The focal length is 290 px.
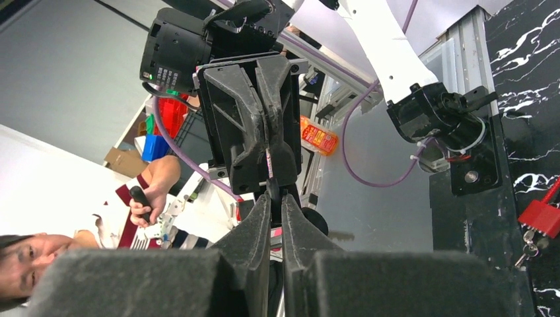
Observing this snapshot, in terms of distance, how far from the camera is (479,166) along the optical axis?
1.413ft

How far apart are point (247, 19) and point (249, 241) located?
9.76 inches

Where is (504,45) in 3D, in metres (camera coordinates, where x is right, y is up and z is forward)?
(0.392, 0.203, 0.494)

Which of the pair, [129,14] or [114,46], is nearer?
[114,46]

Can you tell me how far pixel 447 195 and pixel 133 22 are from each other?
122.44 inches

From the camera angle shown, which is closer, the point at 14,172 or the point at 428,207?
the point at 428,207

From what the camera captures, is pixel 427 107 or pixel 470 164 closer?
pixel 427 107

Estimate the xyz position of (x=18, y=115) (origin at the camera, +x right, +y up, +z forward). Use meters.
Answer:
(-1.862, 0.329, 2.016)

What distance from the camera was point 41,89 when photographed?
2.142m

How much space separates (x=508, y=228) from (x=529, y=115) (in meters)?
0.166

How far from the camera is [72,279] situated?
1.25 inches

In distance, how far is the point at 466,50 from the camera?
571 millimetres

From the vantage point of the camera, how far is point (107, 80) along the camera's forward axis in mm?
2385

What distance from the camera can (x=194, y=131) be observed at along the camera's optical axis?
2307 millimetres

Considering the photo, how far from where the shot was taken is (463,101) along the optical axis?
414 millimetres

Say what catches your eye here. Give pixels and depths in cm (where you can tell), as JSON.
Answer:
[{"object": "red padlock", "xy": [541, 214], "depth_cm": 31.9}, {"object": "person", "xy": [39, 255]}]

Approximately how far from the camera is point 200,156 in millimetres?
2250

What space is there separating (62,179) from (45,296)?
225.6 cm
